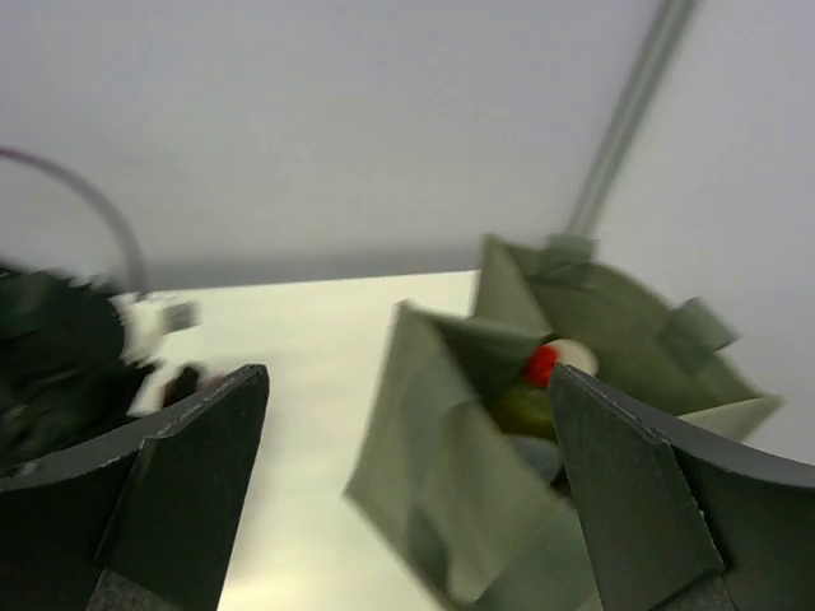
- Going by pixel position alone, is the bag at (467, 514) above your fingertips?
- no
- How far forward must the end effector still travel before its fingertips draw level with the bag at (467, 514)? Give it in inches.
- around 1 inch
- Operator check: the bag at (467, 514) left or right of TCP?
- right
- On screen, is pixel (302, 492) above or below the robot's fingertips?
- below
